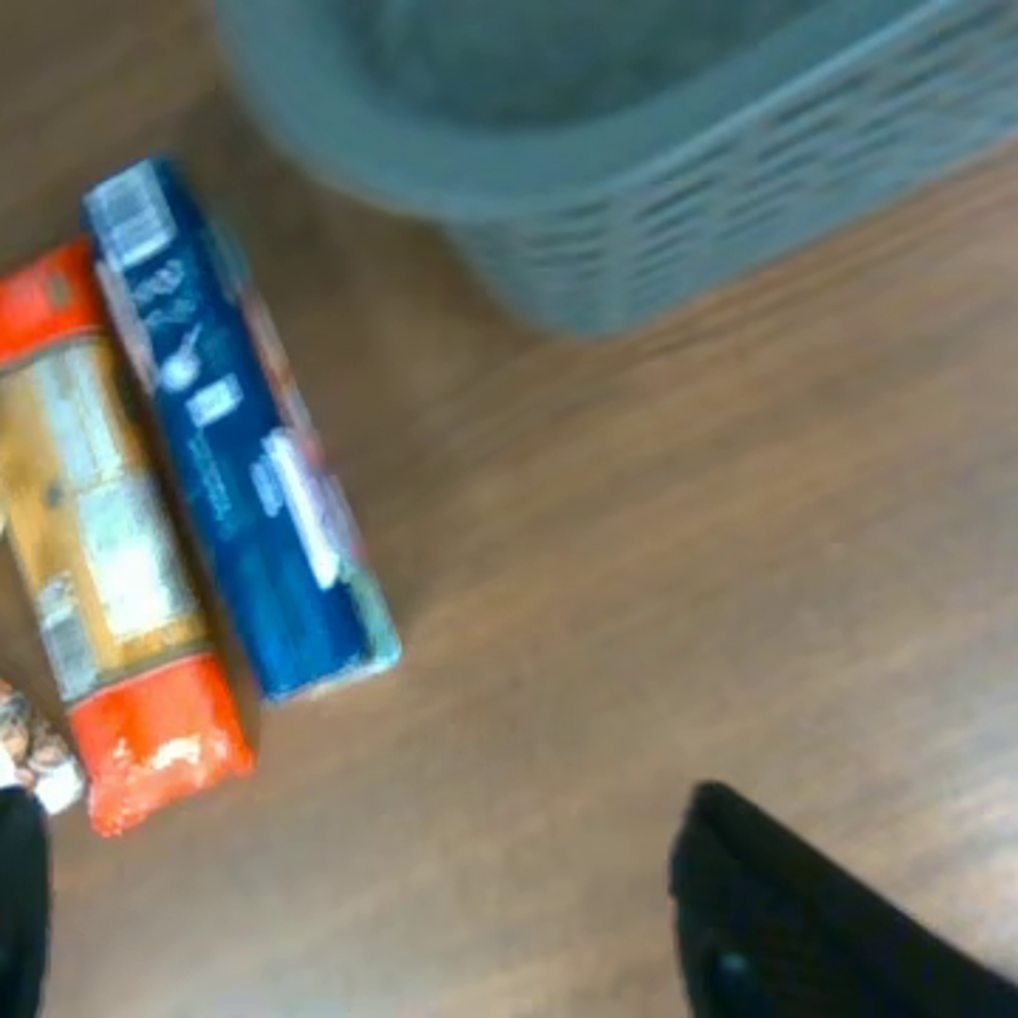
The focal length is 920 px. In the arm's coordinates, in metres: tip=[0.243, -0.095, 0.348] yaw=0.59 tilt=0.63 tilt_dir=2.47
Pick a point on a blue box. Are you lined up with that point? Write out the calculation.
Blue box: at (199, 337)
Spot straight below the gripper: (559, 686)
Offset right in the image ~ -0.159 m
Offset up in the image ~ 0.158 m
Image right, in the arm's axes = (cos(yaw), sin(yaw)) = (cos(0.59), sin(0.59)) = (0.831, 0.556)
Image up, in the arm's axes = (-sin(yaw), cos(yaw)) = (-0.556, 0.831)
Move = offset right * image right + offset up * image up = -0.159 * (0.831, 0.556) + 0.158 * (-0.556, 0.831) = (-0.220, 0.043) m
New position = tip + move = (0.243, -0.095) + (-0.220, 0.043) = (0.023, -0.052) m
Distance to move = sqrt((-0.220)**2 + 0.043**2) = 0.224 m
Lined up (within 0.02 m)? 0.224 >= 0.02, so no
